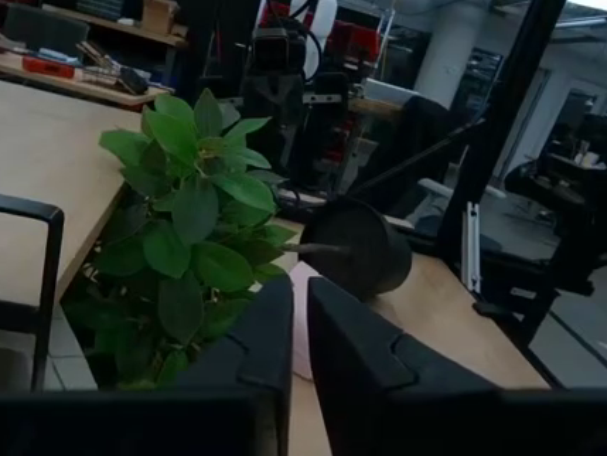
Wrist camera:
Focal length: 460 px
The camera is separated from the spot at pixel 538,282 by 0.857 m.
Between the spot at pixel 177,17 and the spot at pixel 316,238, the distance is 4.856 m.
The depth of the spot at pixel 177,17 is 4.676 m.
From the look of it, the spot at pixel 293,227 is 0.757 m from the camera.
Checking the spot at pixel 442,240 against the spot at pixel 17,26, the one with less depth is the spot at pixel 442,240.
Looking through the camera, the spot at pixel 316,238 is about 0.576 m away.
